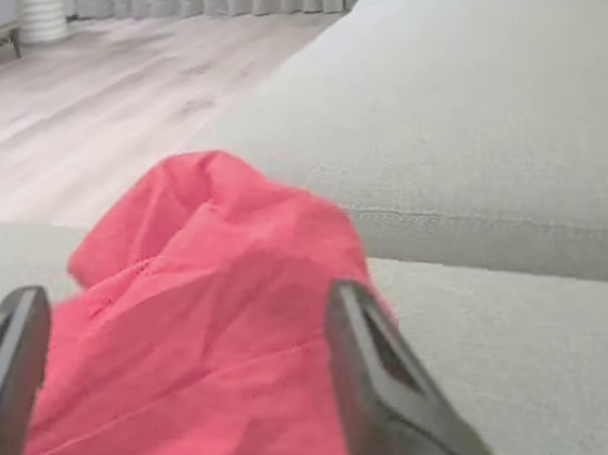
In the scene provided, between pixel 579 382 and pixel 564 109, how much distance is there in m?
0.48

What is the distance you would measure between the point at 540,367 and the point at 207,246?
184mm

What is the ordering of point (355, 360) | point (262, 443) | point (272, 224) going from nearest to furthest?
point (355, 360), point (262, 443), point (272, 224)

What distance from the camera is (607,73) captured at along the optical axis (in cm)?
87.3

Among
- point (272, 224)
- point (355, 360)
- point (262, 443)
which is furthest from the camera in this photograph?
point (272, 224)

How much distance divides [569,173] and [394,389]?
562 millimetres

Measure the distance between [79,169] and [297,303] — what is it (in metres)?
1.57

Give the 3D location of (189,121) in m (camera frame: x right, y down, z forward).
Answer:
(-0.342, -0.317, 2.016)

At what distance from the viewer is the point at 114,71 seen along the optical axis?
106.45 inches

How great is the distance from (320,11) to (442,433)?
3.84 m

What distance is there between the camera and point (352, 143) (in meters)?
0.67

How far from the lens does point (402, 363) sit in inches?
3.66

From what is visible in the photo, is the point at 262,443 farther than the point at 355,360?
Yes

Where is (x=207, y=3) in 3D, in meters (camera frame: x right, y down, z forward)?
(-0.550, -1.267, 3.866)

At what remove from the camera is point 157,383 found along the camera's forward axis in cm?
18.4

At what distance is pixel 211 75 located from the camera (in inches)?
98.93

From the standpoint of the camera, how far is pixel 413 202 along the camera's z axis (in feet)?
1.97

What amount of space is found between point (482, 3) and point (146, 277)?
1.30 m

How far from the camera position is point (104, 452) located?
17.4 cm

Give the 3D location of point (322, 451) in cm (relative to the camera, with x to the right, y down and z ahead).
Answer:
(0.5, 6.1, 18.8)

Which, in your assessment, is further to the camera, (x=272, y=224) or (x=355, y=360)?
(x=272, y=224)

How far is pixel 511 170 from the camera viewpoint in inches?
24.22
